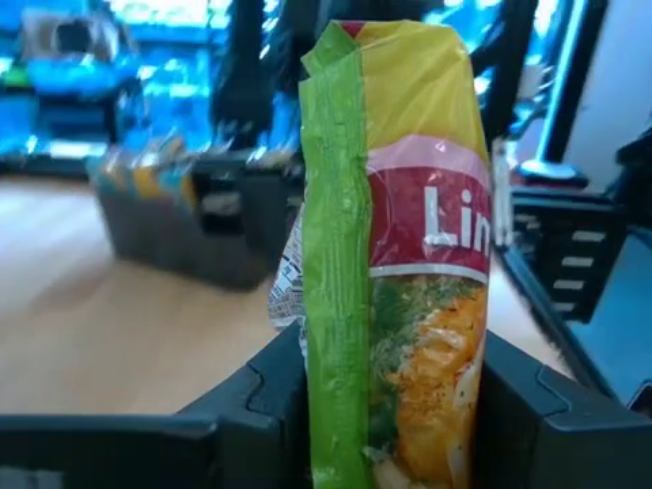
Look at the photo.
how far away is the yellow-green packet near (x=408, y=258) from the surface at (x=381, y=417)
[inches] ~1.0 inches
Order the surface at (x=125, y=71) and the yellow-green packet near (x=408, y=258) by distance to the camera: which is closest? That would be the yellow-green packet near (x=408, y=258).
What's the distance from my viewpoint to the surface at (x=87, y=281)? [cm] That's 44.6 centimeters.
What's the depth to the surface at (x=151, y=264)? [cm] Roughly 46.5 centimeters from the viewpoint.
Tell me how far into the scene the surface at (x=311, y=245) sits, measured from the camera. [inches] 3.0 inches.
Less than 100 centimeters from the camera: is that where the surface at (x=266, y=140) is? Yes
